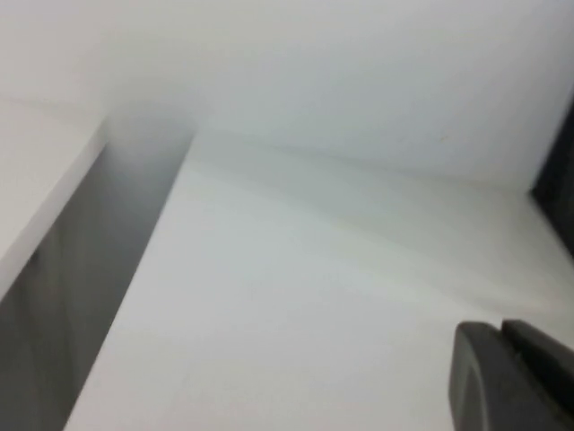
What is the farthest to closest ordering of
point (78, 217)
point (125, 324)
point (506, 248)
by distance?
point (78, 217), point (506, 248), point (125, 324)

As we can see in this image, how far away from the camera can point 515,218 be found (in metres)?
0.590

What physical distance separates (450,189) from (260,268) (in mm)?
291

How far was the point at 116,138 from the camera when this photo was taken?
0.620m

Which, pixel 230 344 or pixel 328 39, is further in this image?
pixel 328 39

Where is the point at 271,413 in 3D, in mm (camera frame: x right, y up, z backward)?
(-7, -111, -316)

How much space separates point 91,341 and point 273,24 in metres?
0.538

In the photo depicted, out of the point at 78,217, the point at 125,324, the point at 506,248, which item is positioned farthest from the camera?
the point at 78,217

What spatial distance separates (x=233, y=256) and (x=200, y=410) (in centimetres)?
15.4

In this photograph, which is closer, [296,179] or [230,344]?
[230,344]

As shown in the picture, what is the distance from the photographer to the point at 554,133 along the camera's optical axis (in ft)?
1.968

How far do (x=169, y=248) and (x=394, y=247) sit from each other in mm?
203

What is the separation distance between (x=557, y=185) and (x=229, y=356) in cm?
43.4

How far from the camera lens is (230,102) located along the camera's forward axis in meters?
0.591

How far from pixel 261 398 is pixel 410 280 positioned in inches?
7.42

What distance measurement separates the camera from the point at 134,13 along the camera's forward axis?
21.26 inches

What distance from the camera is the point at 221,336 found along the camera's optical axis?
1.183ft

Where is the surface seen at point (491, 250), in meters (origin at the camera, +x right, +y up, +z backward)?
(0.200, -0.027, -0.524)

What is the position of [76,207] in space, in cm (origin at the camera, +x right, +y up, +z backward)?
(-25.7, 1.8, -67.7)

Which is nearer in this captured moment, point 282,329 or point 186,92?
point 282,329

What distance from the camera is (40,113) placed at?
59.0cm

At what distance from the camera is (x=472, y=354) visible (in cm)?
9.8

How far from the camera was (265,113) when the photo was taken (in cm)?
59.7
